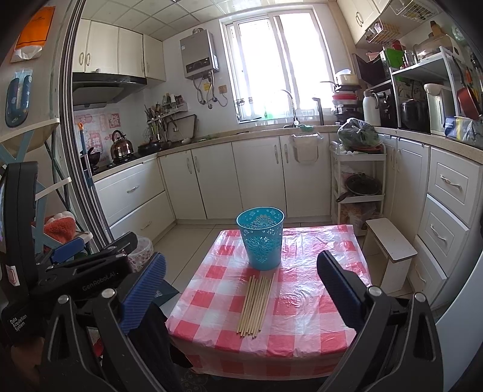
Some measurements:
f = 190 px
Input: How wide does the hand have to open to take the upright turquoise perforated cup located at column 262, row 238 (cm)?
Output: 11.2
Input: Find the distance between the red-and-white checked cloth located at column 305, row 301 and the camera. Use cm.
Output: 39.2
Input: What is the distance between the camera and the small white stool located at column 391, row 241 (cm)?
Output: 69.5
